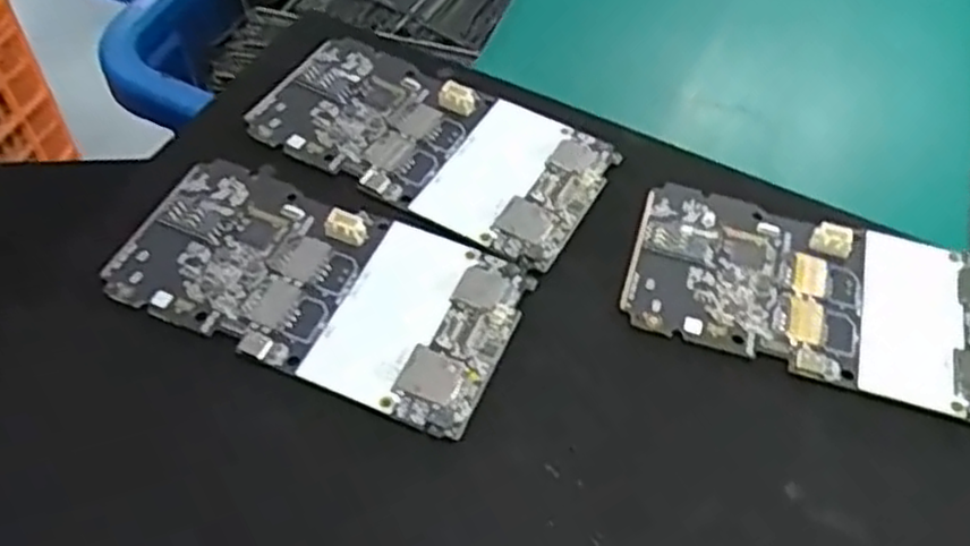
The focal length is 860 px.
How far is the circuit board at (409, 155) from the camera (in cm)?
32.1
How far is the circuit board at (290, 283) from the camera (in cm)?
28.1
